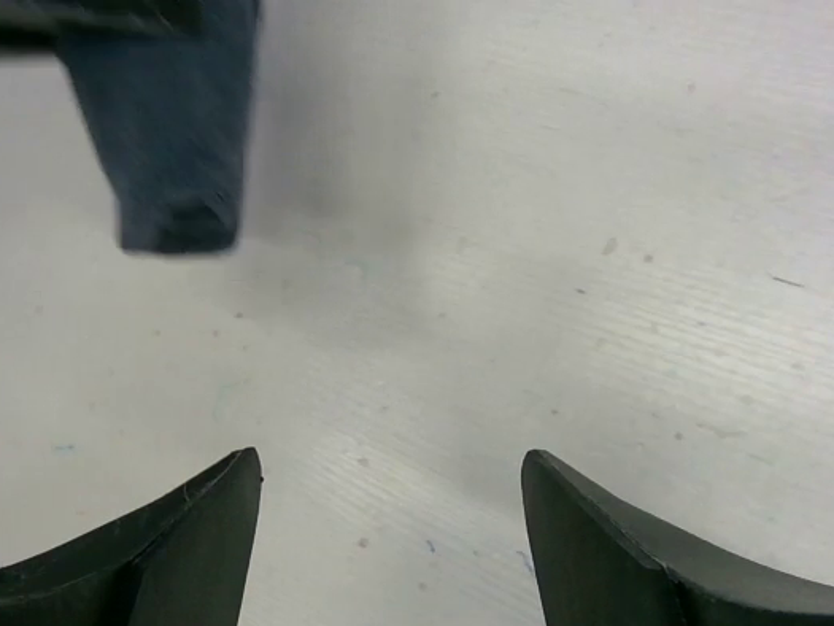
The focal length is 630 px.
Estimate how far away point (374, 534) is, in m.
0.28
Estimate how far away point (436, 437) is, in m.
0.27
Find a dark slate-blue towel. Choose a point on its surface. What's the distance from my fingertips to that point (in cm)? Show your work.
Where the fingertips would meet: pixel (389, 466), depth ≈ 14.9 cm
Dark slate-blue towel: pixel (162, 102), depth ≈ 18.1 cm
Ahead = object depth - fingertip depth = 18.1 - 14.9 = 3.2 cm
Right of the fingertips ≈ -6.7 cm
Down from the fingertips ≈ -10.2 cm
Straight-line distance = √(ahead² + right² + down²) = √(3.2² + (-6.7)² + (-10.2)²) = 12.6 cm
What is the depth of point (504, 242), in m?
0.26
